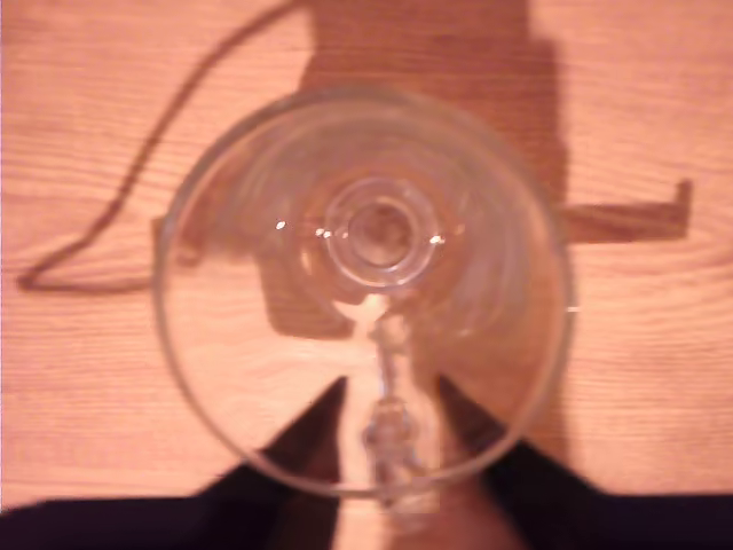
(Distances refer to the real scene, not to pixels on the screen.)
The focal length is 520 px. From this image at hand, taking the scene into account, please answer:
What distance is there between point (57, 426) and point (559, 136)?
22.6 centimetres

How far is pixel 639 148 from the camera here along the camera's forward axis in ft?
0.601

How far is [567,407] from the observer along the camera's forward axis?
0.201 m

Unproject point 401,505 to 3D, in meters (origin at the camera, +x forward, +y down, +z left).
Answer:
(0.213, 0.090, -0.009)

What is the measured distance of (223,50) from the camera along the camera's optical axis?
185 millimetres

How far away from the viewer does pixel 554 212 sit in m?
0.188

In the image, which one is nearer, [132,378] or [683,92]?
[683,92]

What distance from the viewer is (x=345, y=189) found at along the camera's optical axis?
7.14 inches

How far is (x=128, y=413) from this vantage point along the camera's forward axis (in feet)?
0.692

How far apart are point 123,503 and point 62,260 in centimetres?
17.5

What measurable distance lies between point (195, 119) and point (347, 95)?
0.186 feet

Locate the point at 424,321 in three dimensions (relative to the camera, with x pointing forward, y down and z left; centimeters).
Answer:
(19.3, 1.3, -1.7)

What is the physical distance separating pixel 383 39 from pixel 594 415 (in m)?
0.160

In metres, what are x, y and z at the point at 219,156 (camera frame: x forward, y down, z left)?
(0.189, -0.047, 0.059)

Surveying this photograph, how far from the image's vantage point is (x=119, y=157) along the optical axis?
193mm

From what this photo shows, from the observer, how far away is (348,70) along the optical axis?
0.184 metres

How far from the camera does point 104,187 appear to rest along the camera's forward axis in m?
0.196

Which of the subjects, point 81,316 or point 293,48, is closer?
point 293,48

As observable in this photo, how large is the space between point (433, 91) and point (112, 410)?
17.7 cm

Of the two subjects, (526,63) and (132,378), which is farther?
(132,378)

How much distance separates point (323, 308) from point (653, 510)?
14.8 cm
